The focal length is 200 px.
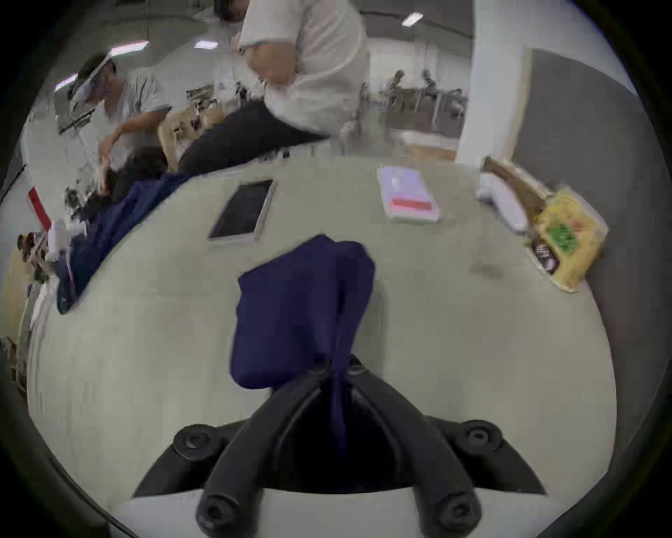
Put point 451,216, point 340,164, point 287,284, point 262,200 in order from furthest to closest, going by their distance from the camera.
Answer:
point 340,164 → point 262,200 → point 451,216 → point 287,284

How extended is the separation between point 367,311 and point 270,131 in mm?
514

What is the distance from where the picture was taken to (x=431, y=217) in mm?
241

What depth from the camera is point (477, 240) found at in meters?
0.213

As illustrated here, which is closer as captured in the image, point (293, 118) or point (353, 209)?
point (353, 209)

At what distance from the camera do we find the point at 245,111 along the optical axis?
390mm

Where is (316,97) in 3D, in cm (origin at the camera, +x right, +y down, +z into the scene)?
(-4.8, -42.6, 37.0)

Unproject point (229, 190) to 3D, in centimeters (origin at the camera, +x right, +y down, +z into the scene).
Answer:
(-20.1, -14.9, 32.4)

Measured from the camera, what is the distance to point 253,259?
0.685 ft

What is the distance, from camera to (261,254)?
213mm

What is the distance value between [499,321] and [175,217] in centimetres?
50.7

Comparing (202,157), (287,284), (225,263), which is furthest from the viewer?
(202,157)

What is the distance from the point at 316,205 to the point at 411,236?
134 millimetres

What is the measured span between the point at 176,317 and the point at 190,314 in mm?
21

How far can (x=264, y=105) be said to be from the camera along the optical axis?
383 millimetres

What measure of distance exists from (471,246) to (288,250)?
21.9cm

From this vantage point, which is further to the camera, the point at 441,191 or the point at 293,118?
the point at 293,118

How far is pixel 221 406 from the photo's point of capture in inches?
4.60

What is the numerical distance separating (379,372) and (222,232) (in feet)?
0.826

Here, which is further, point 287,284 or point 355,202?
point 355,202

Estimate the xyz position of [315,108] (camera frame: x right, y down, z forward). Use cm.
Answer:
(-5.2, -40.6, 39.3)

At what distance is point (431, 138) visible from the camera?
2010 mm

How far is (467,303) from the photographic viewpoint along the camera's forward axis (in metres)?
0.163
